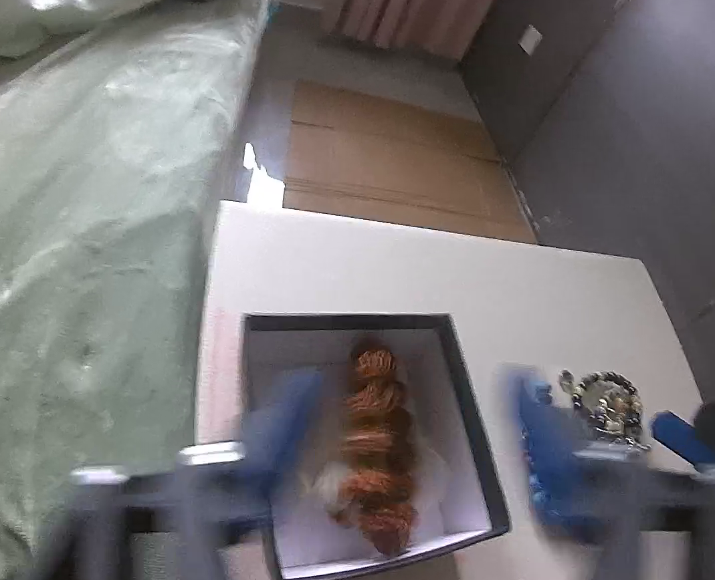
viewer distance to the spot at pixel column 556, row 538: 20.6 centimetres.
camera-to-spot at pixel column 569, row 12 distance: 88.6 centimetres.
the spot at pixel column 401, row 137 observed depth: 115.9 centimetres.
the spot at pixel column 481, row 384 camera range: 26.0 centimetres.
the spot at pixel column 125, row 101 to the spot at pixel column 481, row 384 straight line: 38.7 centimetres.
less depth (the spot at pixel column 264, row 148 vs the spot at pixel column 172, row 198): The spot at pixel column 172, row 198.
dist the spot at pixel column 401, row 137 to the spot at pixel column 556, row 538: 113.4 centimetres.
